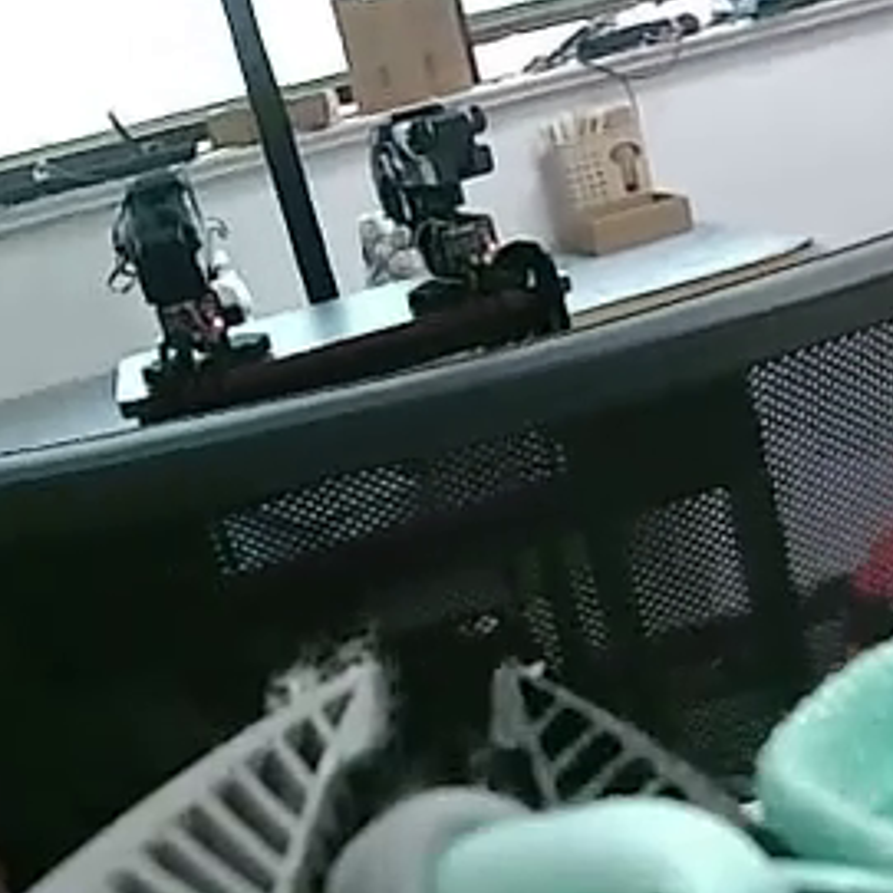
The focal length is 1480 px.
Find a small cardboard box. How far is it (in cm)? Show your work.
Pixel: (403, 28)
Endpoints: (348, 56), (463, 27)
Size in pixels = √((463 - 348)² + (56 - 27)²) = 119 px
True size ≈ 17.5 cm
Distance = focal length · true size / size in pixels = 1480 · 17.5 / 119 = 217.6 cm
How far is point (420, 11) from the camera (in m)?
2.184
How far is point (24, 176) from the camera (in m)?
2.217
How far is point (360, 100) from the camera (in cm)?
220.6
